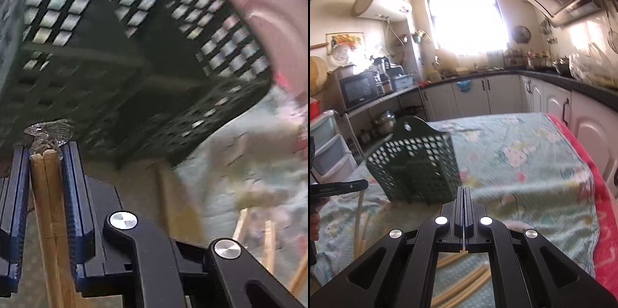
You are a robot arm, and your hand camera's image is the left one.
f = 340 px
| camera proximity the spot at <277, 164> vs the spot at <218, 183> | the spot at <218, 183> |
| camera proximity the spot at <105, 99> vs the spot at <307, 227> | the spot at <105, 99> |
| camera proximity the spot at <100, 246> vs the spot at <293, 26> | the spot at <100, 246> |
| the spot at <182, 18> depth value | 234 mm |
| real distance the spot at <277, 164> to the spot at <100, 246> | 367 mm |
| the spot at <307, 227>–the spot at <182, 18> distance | 289 mm |
